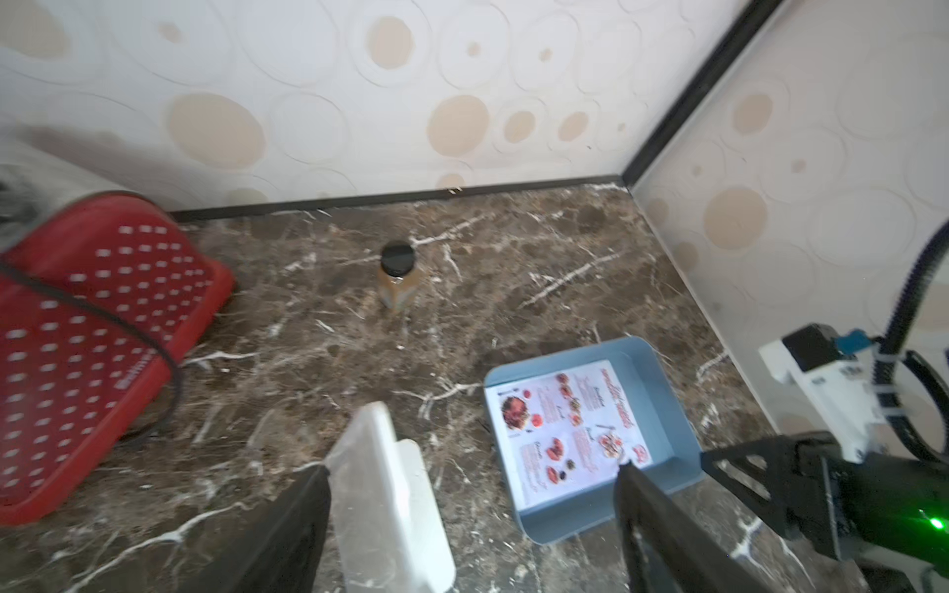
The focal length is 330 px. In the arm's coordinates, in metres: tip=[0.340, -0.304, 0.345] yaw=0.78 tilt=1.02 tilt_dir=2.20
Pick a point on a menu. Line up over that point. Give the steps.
Menu: pixel (568, 433)
Spot straight below the gripper: (402, 499)
Gap right in the picture ≈ 0.212 m
Gap up in the picture ≈ 0.072 m
Picture right, in the arm's axes = (cos(yaw), sin(yaw)) = (cos(0.78), sin(0.78)) = (0.711, 0.703)
Picture up, in the arm's axes = (-sin(yaw), cos(yaw)) = (-0.703, 0.711)
Move = gap right × picture right + gap up × picture up = 0.212 × (0.711, 0.703) + 0.072 × (-0.703, 0.711) = (0.100, 0.200) m
New position = tip + move = (0.340, -0.304) + (0.100, 0.200) = (0.440, -0.104) m
Length of the move = √(0.100² + 0.200²) = 0.224 m
Lined up already (within 0.02 m)? 0.224 ≥ 0.02, so no
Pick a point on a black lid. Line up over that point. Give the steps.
Black lid: pixel (397, 252)
Spot straight below the gripper: (402, 499)
Gap right in the picture ≈ -0.037 m
Gap up in the picture ≈ 0.239 m
Picture right, in the arm's axes = (cos(yaw), sin(yaw)) = (cos(0.78), sin(0.78)) = (0.711, 0.703)
Picture up, in the arm's axes = (-sin(yaw), cos(yaw)) = (-0.703, 0.711)
Move = gap right × picture right + gap up × picture up = -0.037 × (0.711, 0.703) + 0.239 × (-0.703, 0.711) = (-0.194, 0.144) m
New position = tip + move = (0.340, -0.304) + (-0.194, 0.144) = (0.146, -0.160) m
Length of the move = √((-0.194)² + 0.144²) = 0.242 m
Lined up already (within 0.02 m)? 0.242 ≥ 0.02, so no
